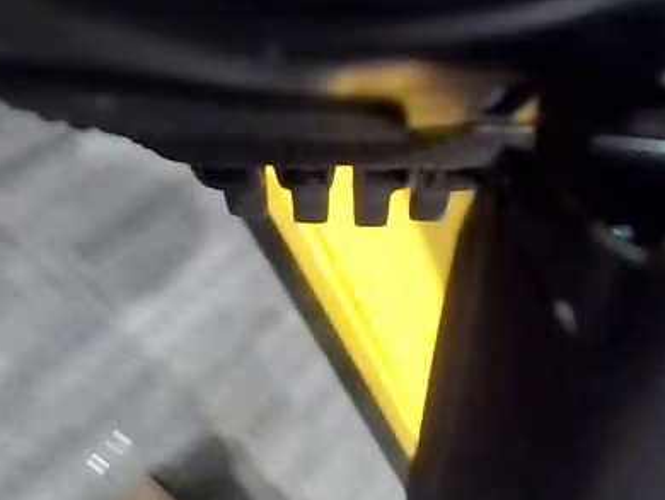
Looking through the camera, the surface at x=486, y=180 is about 61 mm away.
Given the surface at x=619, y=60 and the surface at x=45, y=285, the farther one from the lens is the surface at x=45, y=285.
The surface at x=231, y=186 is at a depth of 104 mm.
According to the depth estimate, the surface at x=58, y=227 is 636 mm from the camera.
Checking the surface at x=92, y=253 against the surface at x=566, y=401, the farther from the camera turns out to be the surface at x=92, y=253.
